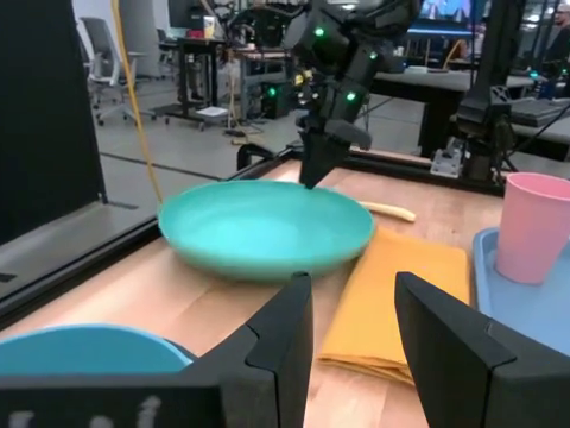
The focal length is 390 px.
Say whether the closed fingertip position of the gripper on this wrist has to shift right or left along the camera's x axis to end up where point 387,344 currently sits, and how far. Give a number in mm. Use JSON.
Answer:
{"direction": "right", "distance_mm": 65}

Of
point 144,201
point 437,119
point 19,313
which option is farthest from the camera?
point 144,201

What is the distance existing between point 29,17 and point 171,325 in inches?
85.07

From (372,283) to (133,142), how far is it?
3.914 m

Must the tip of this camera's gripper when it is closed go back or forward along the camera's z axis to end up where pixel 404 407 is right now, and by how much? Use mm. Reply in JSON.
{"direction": "forward", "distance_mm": 159}

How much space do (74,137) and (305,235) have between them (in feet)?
7.152

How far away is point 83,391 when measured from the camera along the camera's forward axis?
3.7 centimetres

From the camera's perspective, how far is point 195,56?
4.304m

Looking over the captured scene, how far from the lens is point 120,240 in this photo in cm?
43.8

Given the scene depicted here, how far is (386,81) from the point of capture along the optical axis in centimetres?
115.3

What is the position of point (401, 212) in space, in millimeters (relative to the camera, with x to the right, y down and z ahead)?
(170, -3, 548)

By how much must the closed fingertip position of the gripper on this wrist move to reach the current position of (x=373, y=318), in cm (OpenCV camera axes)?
(6.0, 7.2, 22.7)

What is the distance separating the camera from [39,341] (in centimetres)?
22.2

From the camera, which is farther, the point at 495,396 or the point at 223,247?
the point at 223,247

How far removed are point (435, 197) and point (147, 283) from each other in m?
0.470

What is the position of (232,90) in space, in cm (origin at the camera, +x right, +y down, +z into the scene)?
(-58.9, -139.0, 442.3)

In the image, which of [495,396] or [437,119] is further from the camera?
[437,119]

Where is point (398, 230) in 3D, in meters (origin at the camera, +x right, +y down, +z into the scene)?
(0.158, 0.022, 0.524)

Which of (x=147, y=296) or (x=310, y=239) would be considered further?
(x=310, y=239)

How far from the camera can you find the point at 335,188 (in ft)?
2.168

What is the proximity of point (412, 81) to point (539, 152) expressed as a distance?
0.395 m

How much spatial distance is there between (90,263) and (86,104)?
2183 millimetres

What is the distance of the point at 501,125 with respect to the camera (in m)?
0.618

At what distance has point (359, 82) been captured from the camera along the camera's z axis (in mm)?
504

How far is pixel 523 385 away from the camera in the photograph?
48 millimetres

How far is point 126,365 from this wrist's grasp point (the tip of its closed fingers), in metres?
0.180

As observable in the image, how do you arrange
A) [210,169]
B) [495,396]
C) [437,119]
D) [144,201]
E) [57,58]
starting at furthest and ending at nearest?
[210,169] → [144,201] → [57,58] → [437,119] → [495,396]
